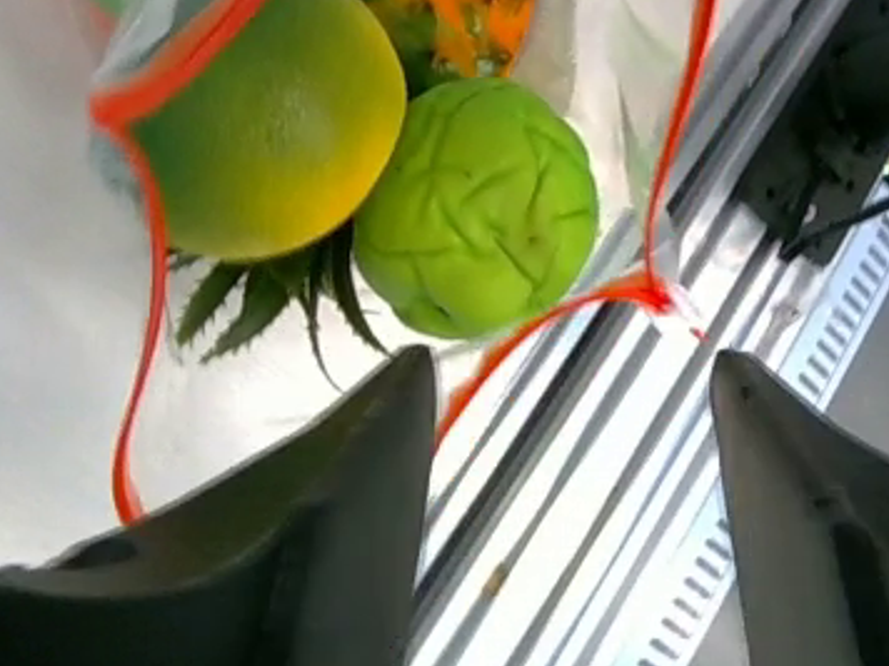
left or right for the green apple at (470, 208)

left

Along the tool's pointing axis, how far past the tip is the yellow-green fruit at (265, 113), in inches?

3.4 inches

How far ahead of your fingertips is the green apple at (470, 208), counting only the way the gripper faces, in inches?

3.6 inches

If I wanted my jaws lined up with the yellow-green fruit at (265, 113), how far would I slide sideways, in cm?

left 7.4 centimetres

